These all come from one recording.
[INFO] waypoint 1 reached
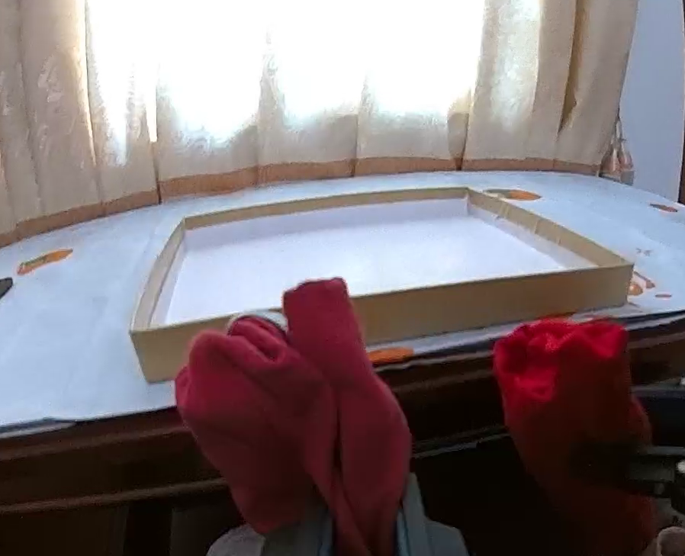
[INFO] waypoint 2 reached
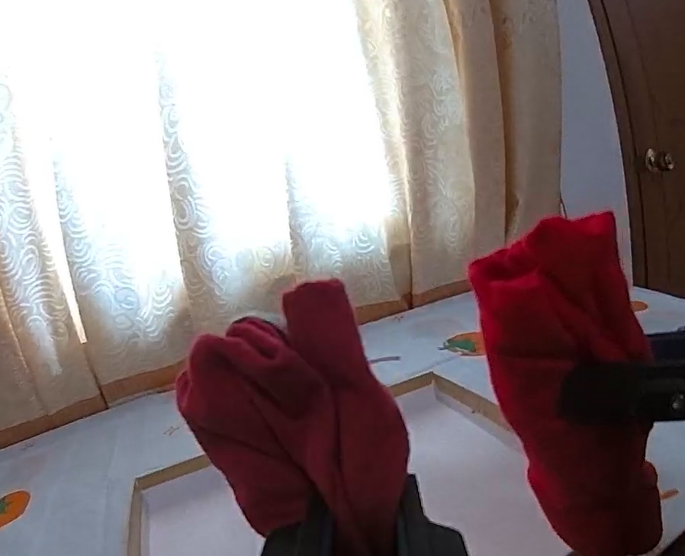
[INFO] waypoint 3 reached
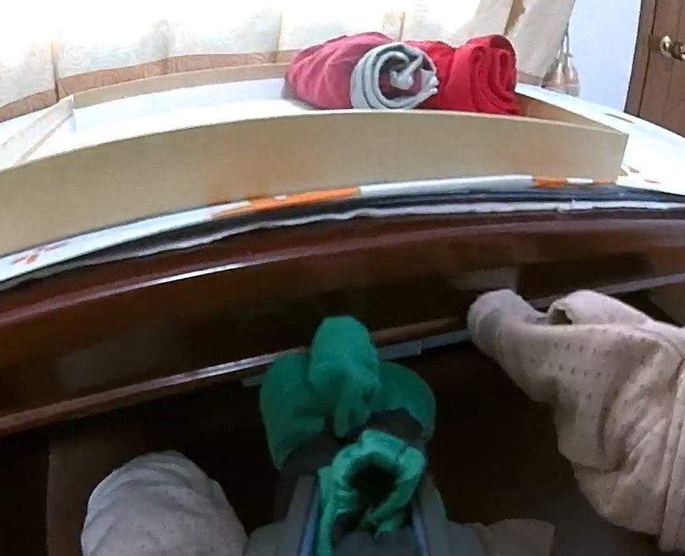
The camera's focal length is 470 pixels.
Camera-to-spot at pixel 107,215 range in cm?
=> 14.1
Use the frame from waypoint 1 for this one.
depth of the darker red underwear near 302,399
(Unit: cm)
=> 9.7
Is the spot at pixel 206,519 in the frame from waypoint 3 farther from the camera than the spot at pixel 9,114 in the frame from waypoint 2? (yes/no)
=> No
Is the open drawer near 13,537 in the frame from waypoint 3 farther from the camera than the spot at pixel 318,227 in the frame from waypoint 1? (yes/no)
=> No
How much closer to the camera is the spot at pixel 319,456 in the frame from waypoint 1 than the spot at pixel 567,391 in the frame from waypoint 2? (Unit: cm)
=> 3.9
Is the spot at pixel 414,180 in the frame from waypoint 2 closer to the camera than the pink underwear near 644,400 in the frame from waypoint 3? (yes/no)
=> No
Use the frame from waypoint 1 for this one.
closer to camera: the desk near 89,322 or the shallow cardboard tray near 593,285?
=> shallow cardboard tray
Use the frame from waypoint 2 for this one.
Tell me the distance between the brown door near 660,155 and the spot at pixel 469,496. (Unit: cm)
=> 107.8
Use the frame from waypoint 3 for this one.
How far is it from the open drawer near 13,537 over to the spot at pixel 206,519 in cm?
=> 9.6
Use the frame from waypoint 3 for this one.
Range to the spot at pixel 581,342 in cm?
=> 13.5
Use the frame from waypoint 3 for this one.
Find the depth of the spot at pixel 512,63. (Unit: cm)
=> 28.2
